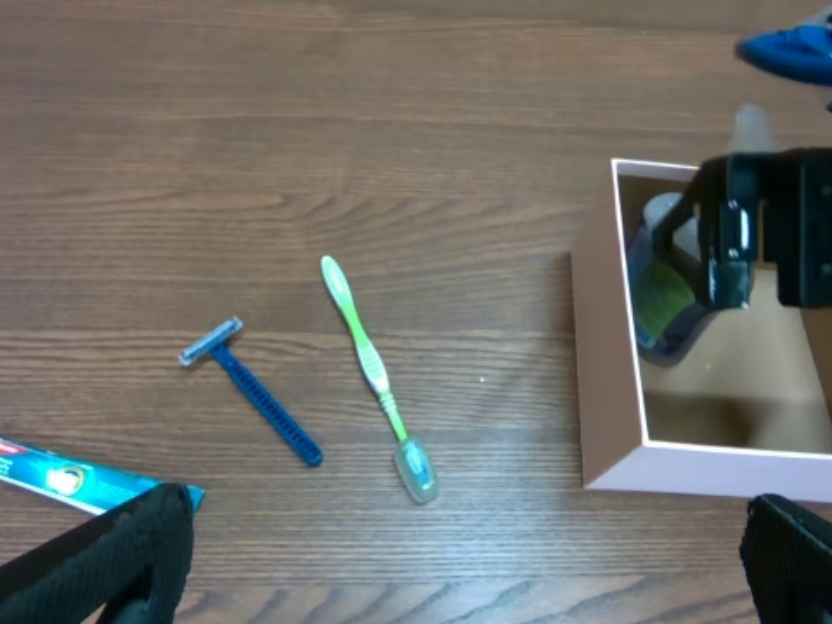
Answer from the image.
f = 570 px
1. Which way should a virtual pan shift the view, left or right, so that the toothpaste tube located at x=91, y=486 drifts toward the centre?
left
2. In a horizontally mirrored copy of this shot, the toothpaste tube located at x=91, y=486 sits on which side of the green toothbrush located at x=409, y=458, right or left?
right
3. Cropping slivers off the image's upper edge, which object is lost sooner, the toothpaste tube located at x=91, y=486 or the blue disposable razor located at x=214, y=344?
the blue disposable razor
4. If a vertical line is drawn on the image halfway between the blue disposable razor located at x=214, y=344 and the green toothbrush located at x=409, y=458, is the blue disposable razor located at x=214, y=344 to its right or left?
left
